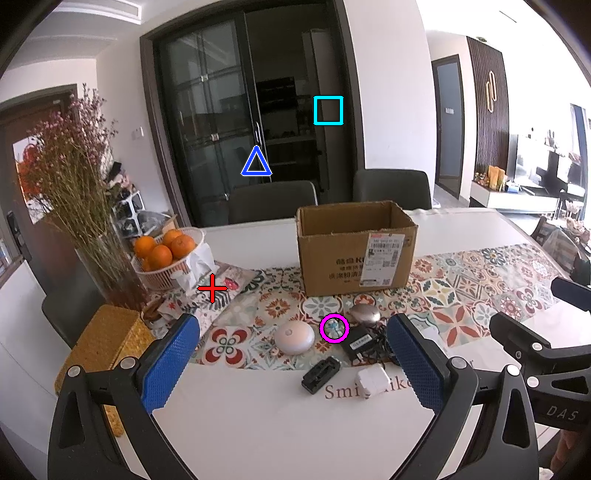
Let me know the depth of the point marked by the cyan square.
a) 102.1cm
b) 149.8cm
b
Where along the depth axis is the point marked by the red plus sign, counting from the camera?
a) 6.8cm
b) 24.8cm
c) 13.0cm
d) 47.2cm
d
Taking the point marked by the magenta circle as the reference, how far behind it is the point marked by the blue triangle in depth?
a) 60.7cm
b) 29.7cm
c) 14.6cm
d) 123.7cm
d
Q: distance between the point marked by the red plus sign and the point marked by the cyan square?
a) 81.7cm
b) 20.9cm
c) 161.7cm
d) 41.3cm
c
